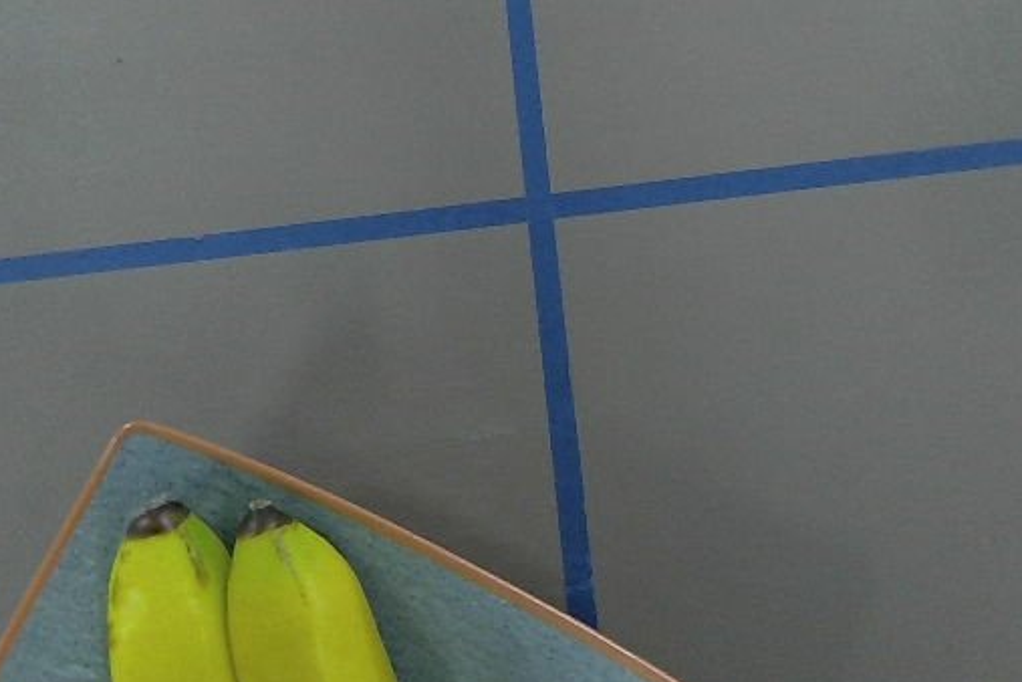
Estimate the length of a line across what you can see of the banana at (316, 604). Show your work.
True size ≈ 3.9 cm
Edge pixels: (228, 604), (367, 604)
Size in pixels = 367 - 228 = 139 px
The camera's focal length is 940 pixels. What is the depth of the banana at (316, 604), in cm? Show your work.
Distance from the camera = focal length × true size / size in pixels = 940 × 3.9 / 139 = 26.4 cm
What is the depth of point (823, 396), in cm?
33.8
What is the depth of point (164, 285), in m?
0.364
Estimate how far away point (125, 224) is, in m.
0.370
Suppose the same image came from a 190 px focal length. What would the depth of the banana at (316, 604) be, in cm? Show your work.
Distance from the camera = focal length × true size / size in pixels = 190 × 3.9 / 139 = 5.3 cm
